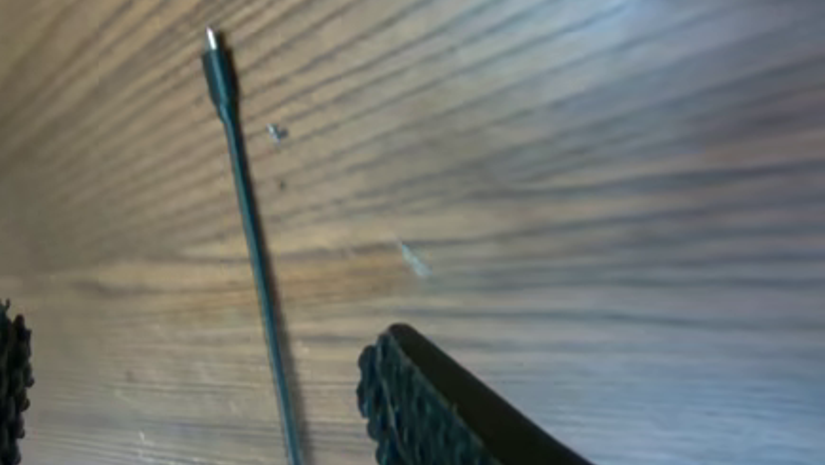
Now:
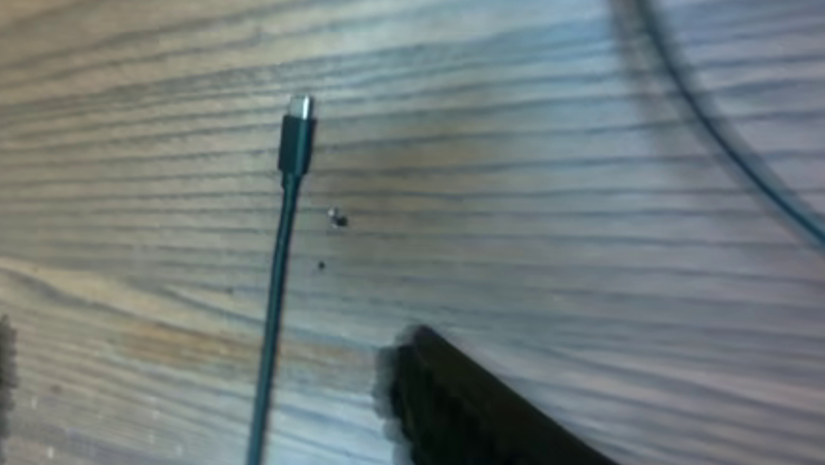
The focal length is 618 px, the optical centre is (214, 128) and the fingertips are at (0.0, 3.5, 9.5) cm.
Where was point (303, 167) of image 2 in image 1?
[230, 96]
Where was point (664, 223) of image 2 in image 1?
[571, 4]
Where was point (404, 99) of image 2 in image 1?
out of view
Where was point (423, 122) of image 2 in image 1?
[314, 7]
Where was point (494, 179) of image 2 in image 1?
[391, 34]
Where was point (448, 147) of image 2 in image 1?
[341, 21]
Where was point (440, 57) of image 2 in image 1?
out of view
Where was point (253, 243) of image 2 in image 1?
[225, 185]
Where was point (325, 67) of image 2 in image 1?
out of view
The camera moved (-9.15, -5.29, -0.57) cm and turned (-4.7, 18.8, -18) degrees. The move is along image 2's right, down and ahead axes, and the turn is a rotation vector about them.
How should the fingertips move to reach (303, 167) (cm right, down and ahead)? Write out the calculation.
Same point in image 1: (230, 96)
Lens distortion: small
With the camera's turn undone = (230, 96) rotated by (4.7, -18.8, 18) degrees = (42, 17)
Parallax in x = 42 − 303 = -261 px
Pixels from centre = 42 − 214 = -172 px
Depth = (focal length × move right − pixels from centre × move ahead) ÷ parallax = (618 × (-9.15) − (-172) × (-0.57)) ÷ (-261) = (-5654.7 − 98.04) ÷ (-261) = -5752.74 ÷ (-261) = 22.0 cm
Right of the camera = (x − centre x) × depth ÷ focal length = (303 − 214) × 22.0 ÷ 618 = 3.2 cm
Down from the camera = (y − centre y) × depth ÷ focal length = (167 − 128) × 22.0 ÷ 618 = 1.4 cm
Offset = (right, down, depth) − fingertips = (3.2, 1.4, 22.0) − (0.0, 3.5, 9.5) = (3.2, -2.1, 12.5) cm
Between the fingers? no
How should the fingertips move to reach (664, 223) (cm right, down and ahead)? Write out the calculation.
Same point in image 1: (571, 4)
Lens distortion: small
With the camera's turn undone = (571, 4) rotated by (4.7, -18.8, 18) degrees = (367, 44)
Parallax in x = 367 − 664 = -297 px
Pixels from centre = 367 − 214 = 153 px
Depth = (focal length × move right − pixels from centre × move ahead) ÷ parallax = (618 × (-9.15) − 153 × (-0.57)) ÷ (-297) = (-5654.7 − (-87.21)) ÷ (-297) = -5567.49 ÷ (-297) = 18.7 cm
Right of the camera ≈ 13.8 cm
Down from the camera ≈ 2.9 cm
Offset = (right, down, depth) − fingertips = (13.8, 2.9, 18.7) − (0.0, 3.5, 9.5) = (13.8, -0.6, 9.2) cm
Between the fingers? no
